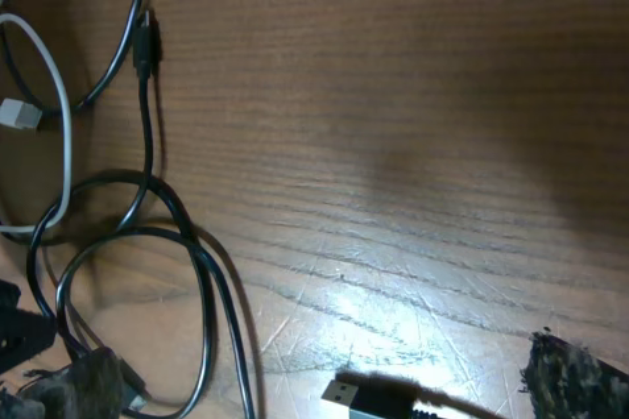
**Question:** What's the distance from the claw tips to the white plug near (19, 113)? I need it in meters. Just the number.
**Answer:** 0.215

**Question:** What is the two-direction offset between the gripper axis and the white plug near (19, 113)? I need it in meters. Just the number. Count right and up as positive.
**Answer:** -0.151, 0.038

